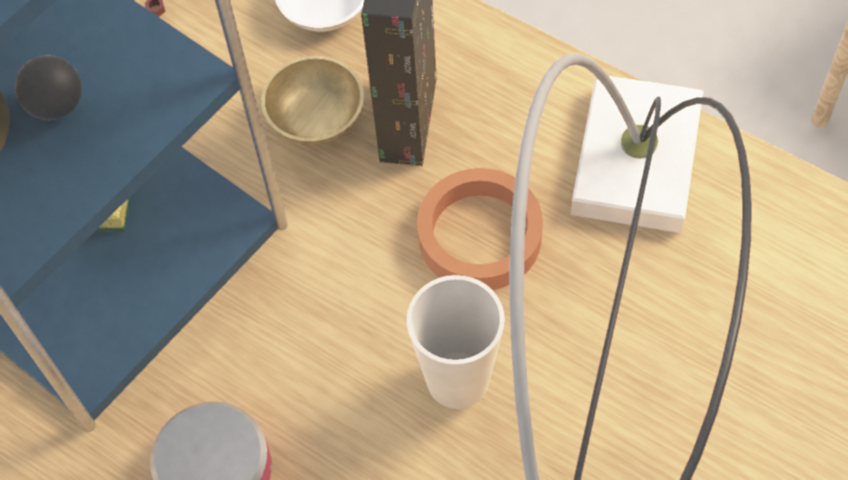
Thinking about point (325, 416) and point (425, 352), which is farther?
point (325, 416)

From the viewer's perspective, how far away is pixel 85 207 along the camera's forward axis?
889 mm

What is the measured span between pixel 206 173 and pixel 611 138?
33.3 centimetres

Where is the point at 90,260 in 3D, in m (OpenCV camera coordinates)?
(-0.266, 0.016, 1.096)

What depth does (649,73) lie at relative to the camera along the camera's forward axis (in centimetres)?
230.9

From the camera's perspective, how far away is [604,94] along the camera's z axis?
113.9 cm

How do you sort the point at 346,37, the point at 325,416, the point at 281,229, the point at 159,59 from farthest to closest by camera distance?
the point at 346,37 > the point at 281,229 > the point at 325,416 > the point at 159,59

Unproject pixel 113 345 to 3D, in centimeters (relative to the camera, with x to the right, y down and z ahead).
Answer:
(-23.9, 8.1, 106.0)

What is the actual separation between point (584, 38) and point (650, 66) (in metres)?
0.12

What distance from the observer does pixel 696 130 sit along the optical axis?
44.09 inches

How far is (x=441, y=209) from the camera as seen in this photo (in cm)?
111.6

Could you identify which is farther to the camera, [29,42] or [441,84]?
[441,84]

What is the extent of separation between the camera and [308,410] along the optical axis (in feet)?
3.42

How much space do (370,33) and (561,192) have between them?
0.759 ft

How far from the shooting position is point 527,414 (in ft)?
2.42

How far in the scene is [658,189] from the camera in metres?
1.09

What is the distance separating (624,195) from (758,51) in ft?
4.35
